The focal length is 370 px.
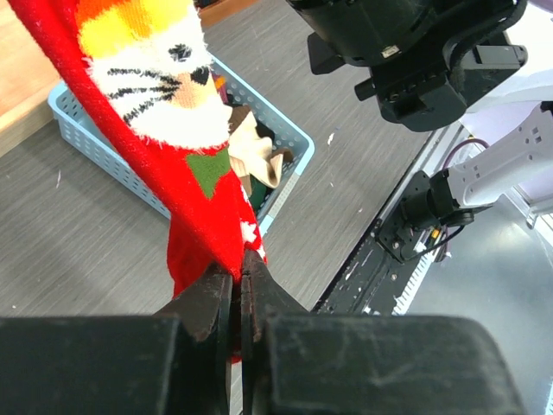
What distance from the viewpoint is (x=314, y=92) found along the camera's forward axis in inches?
27.79

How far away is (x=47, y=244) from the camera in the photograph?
420 mm

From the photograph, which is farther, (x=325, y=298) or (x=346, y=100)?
(x=346, y=100)

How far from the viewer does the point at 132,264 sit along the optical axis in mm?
460

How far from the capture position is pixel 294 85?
68.6 cm

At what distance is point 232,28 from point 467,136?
576mm

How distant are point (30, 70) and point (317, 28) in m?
0.465

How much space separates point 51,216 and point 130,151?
413 mm

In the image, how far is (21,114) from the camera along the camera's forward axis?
39.9 centimetres

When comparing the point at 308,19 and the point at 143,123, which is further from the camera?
the point at 308,19

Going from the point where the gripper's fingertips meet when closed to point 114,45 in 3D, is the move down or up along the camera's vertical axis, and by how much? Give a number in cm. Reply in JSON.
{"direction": "up", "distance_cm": 5.7}

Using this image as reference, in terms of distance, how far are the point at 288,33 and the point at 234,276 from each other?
70.7 centimetres

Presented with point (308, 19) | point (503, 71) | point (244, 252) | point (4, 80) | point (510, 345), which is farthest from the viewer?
point (510, 345)

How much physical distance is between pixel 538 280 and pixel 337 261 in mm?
507

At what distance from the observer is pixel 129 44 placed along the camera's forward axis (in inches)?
3.36

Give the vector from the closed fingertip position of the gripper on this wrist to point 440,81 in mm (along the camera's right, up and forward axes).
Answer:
(100, 83, 50)

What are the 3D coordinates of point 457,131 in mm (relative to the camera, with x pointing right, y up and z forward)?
(401, 168, 870)

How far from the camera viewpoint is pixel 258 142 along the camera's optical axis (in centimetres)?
53.7

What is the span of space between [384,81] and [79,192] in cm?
39.9

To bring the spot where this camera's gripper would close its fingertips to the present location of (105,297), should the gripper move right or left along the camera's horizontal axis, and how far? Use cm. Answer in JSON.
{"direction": "left", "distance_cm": 19.0}

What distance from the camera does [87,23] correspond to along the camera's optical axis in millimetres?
79

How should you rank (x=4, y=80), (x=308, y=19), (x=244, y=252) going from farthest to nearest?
1. (x=4, y=80)
2. (x=308, y=19)
3. (x=244, y=252)

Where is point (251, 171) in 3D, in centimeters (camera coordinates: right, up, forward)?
(-3.5, 4.8, 50.6)

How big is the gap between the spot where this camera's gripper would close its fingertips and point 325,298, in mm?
457

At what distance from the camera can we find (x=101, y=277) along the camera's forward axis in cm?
43.8

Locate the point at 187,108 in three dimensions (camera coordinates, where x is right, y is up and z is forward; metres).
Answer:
(-0.025, 0.027, 0.101)

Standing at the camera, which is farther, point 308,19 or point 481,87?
point 481,87
